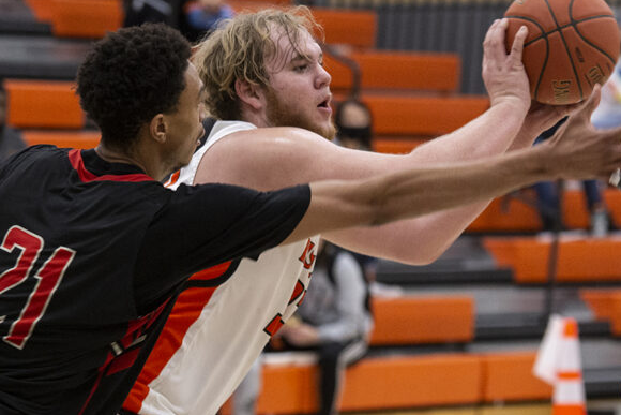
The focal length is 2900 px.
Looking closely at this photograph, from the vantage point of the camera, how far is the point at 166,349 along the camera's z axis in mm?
5842

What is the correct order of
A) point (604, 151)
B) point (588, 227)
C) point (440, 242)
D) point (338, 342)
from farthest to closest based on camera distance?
point (588, 227), point (338, 342), point (440, 242), point (604, 151)

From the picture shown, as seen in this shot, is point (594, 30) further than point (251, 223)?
Yes

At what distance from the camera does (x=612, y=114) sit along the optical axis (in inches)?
847

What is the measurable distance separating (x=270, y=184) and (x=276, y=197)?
0.81 meters

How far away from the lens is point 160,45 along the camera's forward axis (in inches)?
207

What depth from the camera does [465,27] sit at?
2546cm

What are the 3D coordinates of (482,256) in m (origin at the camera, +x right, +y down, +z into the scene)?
(1.24, 0.35, 20.93)

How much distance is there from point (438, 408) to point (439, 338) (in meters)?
0.70

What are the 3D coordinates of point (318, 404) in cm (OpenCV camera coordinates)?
(5, 114, 1682)

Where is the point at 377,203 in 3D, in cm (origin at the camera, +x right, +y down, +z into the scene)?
(11, -1, 498)

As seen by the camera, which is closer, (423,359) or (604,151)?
(604,151)

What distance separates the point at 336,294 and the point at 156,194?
1153cm

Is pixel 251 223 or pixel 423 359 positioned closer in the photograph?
pixel 251 223

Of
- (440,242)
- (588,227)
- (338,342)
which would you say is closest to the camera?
(440,242)

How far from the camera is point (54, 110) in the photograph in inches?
758

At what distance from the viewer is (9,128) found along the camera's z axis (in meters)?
16.8

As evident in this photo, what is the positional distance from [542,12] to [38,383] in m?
1.91

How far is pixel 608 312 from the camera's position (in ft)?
66.8

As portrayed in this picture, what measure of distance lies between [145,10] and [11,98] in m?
1.77

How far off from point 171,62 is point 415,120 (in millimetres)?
16960

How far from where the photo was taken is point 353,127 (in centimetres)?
1808

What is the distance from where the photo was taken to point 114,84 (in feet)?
17.0
